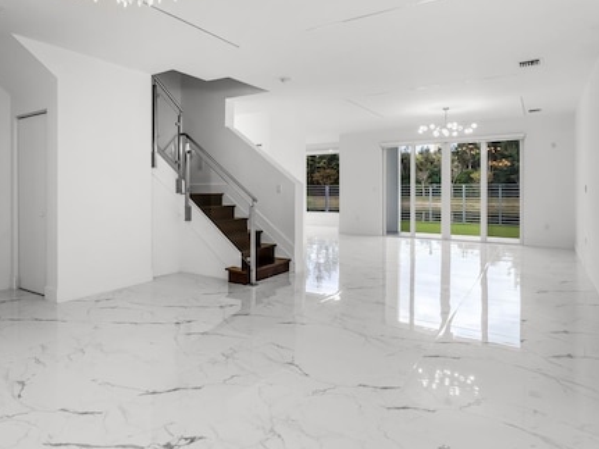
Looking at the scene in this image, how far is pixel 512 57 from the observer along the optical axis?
5338 millimetres

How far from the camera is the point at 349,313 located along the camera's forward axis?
4437mm

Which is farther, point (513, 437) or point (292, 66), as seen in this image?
point (292, 66)

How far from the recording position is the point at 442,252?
8.91m

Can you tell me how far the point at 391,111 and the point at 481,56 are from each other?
3514mm

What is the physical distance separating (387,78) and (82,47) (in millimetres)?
3930

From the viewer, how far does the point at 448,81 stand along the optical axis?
21.0 ft

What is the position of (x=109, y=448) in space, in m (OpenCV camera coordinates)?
(-0.90, 1.05, 2.02)

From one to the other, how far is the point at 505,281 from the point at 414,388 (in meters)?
3.96

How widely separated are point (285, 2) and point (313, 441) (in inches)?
125

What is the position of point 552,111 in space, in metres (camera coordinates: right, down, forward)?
(4.81, -2.19, 8.97)

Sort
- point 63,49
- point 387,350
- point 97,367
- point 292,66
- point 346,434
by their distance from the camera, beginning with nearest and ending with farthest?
point 346,434, point 97,367, point 387,350, point 63,49, point 292,66

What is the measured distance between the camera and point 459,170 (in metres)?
10.7

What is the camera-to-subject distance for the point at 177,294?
5036 mm

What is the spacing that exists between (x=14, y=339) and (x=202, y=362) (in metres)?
1.63

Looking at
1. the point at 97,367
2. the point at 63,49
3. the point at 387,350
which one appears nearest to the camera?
the point at 97,367

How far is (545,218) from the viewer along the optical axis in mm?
9840

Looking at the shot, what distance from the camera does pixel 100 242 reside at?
4.93 metres

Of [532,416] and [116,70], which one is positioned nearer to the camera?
[532,416]

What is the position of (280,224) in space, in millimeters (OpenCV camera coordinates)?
(-326, -8, 6891)

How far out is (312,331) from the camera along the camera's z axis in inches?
152

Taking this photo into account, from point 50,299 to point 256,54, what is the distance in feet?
11.6

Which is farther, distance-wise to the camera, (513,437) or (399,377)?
(399,377)
